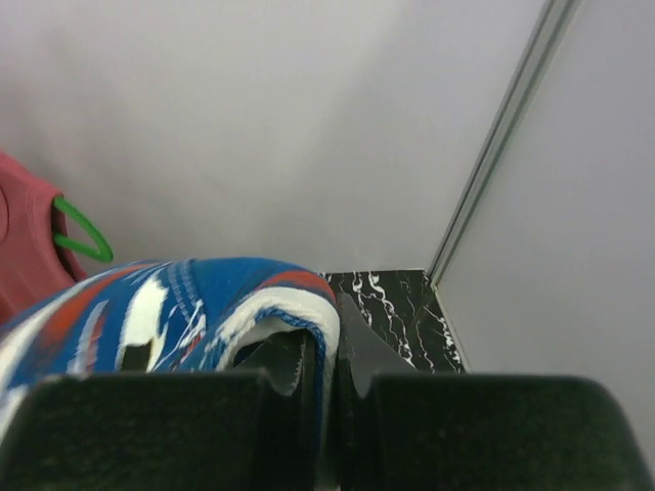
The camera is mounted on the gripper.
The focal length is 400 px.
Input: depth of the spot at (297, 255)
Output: 0.801 metres
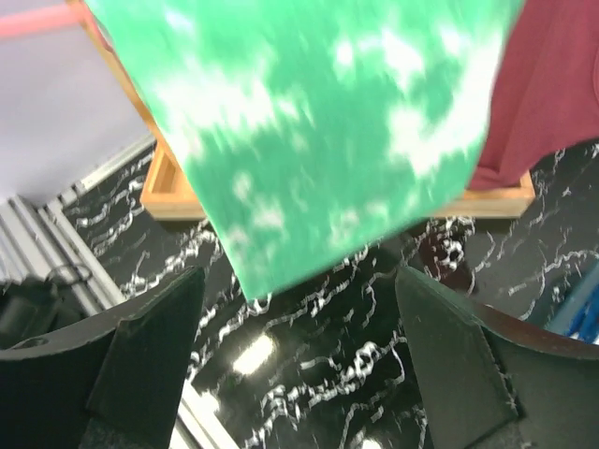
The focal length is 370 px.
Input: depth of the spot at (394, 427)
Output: 0.422 metres
